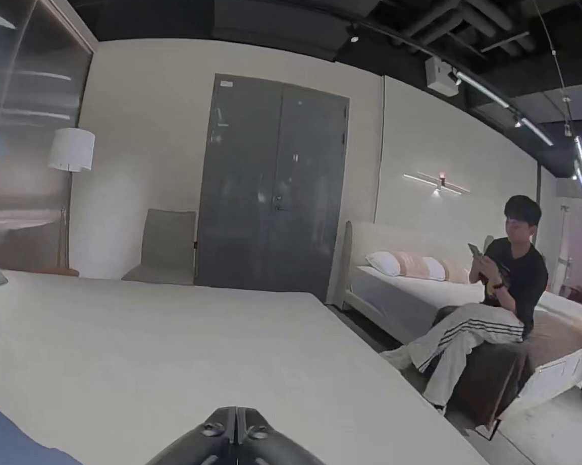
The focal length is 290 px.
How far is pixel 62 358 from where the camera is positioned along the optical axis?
1.457 feet

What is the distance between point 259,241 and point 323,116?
60.27 inches

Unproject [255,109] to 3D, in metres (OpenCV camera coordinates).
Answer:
(-0.322, -1.280, 2.817)

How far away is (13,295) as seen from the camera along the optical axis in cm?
70.2

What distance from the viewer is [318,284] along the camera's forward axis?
3.137 m

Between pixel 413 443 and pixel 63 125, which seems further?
pixel 63 125

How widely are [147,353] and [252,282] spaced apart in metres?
2.372

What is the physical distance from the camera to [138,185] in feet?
8.258

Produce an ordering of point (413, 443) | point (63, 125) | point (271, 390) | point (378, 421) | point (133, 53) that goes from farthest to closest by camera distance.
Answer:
1. point (133, 53)
2. point (63, 125)
3. point (271, 390)
4. point (378, 421)
5. point (413, 443)

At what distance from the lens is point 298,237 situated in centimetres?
303.1

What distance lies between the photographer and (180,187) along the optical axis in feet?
8.697

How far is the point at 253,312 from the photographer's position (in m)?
0.994

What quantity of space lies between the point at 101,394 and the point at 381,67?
3981 mm

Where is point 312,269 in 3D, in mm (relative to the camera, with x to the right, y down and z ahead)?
(234, 397, 3103)

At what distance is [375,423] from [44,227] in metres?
2.762

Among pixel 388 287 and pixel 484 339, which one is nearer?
pixel 484 339

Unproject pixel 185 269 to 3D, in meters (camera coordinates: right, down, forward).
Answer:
(-0.738, 0.246, 1.907)

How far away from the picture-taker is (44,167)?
1.823m

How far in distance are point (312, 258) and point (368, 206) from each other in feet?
2.894

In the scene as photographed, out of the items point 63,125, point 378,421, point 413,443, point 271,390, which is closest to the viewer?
point 413,443

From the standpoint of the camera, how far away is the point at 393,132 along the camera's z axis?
126.80 inches

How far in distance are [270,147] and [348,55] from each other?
1589 millimetres

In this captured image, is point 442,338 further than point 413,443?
Yes
